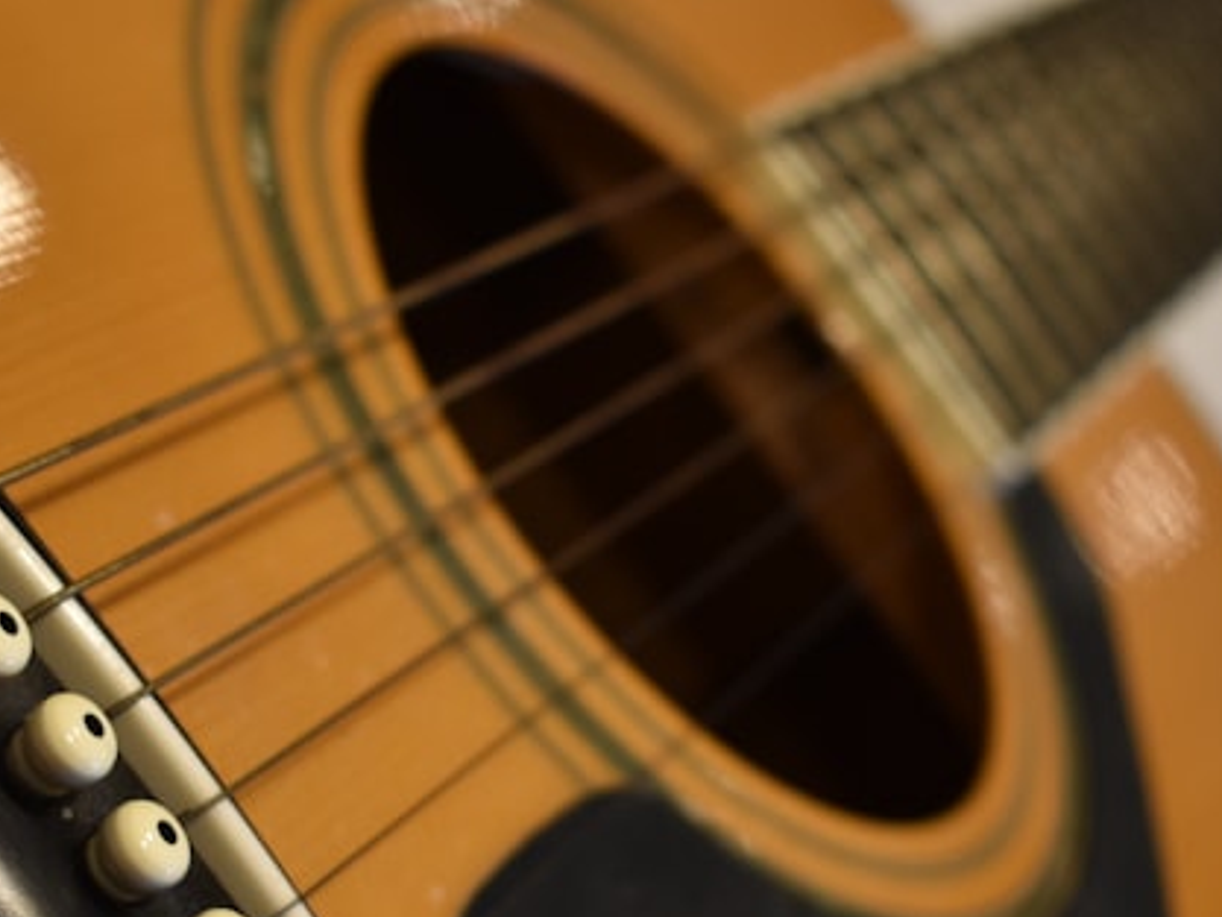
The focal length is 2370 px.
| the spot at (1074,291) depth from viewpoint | 0.27 m. |
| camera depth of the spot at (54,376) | 0.17 m. |
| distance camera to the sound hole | 0.26 m. |
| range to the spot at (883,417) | 0.26 m. |
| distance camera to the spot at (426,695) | 0.18 m. |
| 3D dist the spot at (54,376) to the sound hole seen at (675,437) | 0.10 m. |
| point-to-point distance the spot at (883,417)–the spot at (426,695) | 0.09 m. |
